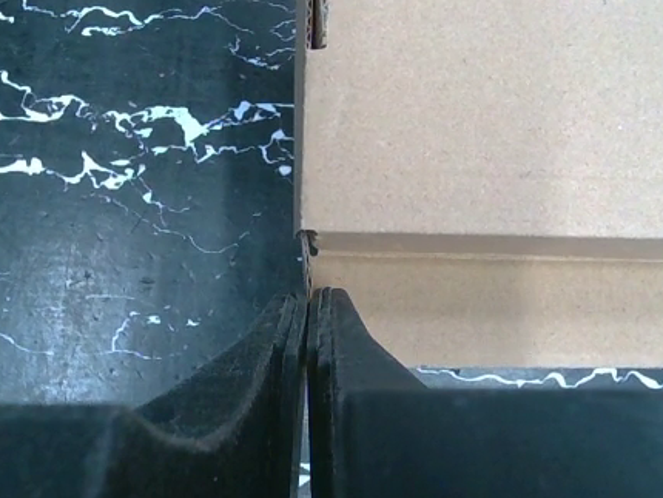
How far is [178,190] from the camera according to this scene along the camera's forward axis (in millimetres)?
224

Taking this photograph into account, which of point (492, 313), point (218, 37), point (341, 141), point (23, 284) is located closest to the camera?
point (341, 141)

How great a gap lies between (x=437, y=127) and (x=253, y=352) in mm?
68

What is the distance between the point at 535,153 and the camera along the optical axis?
0.139m

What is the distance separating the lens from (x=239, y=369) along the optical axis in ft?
0.310

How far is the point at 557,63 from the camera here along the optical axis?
5.50 inches

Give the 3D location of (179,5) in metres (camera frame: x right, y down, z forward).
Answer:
(-0.059, -0.094, 0.232)

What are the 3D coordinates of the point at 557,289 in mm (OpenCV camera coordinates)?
(60, 11, 159)

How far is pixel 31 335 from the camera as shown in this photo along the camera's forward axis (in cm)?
21.1

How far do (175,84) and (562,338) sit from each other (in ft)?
0.535

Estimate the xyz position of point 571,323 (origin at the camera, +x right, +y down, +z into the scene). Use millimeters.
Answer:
(64, 20, 160)

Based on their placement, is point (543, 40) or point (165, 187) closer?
point (543, 40)

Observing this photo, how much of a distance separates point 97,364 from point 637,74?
7.44 inches

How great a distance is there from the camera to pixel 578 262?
0.522 feet

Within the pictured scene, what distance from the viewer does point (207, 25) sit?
233mm

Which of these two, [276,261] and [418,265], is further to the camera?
[276,261]

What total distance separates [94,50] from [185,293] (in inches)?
3.82

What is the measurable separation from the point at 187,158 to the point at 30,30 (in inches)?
2.92

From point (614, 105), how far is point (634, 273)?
4.7 centimetres

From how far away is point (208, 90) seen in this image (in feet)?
0.755

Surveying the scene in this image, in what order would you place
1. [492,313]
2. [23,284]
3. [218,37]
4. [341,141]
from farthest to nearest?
[218,37]
[23,284]
[492,313]
[341,141]

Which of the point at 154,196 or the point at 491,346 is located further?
the point at 154,196

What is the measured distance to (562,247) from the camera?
0.488 feet
